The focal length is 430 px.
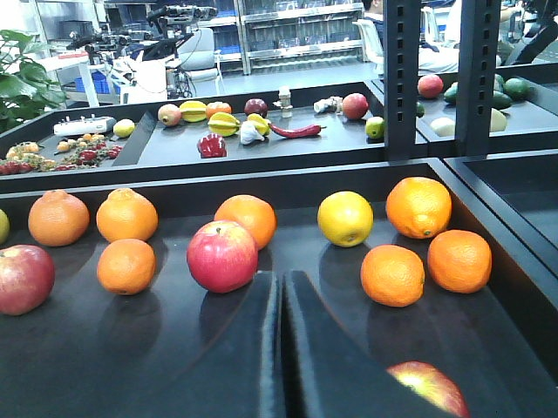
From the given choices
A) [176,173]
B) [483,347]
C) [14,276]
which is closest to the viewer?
[483,347]

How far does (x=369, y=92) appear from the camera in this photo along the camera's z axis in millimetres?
1376

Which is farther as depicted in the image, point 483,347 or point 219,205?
point 219,205

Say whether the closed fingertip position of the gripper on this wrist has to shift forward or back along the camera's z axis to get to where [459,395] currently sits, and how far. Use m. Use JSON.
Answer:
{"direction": "forward", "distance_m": 0.204}

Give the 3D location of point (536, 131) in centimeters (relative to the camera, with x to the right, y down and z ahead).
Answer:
(49.7, -12.8, 83.5)

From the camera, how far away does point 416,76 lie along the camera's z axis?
0.748 m

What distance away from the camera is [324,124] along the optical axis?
51.69 inches

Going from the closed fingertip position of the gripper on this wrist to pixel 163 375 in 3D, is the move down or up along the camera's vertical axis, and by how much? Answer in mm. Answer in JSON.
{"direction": "down", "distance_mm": 159}

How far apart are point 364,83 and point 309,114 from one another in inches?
8.37

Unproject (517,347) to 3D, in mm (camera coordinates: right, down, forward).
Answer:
(247, 153, 449)

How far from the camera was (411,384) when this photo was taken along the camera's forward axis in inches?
12.93

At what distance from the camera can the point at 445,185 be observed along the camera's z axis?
2.236 ft

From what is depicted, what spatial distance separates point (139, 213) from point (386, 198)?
1.432ft

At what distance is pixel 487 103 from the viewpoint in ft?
2.429

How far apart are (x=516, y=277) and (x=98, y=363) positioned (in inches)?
18.52

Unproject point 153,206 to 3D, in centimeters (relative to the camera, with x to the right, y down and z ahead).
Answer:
(-21.3, 1.5, 76.0)

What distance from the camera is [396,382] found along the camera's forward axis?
2.75 inches

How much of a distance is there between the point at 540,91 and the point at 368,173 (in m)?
0.805

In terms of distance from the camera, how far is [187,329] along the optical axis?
531mm

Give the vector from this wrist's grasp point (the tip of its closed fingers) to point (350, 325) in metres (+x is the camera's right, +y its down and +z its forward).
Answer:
(0.086, 0.117, 0.384)

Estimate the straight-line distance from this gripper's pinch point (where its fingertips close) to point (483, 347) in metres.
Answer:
0.417

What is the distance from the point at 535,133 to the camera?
32.82 inches

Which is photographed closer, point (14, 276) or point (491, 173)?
point (14, 276)

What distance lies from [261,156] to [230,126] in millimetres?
413

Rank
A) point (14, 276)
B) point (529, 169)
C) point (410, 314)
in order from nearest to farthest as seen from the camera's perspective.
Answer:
point (410, 314) < point (14, 276) < point (529, 169)

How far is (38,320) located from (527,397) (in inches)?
22.37
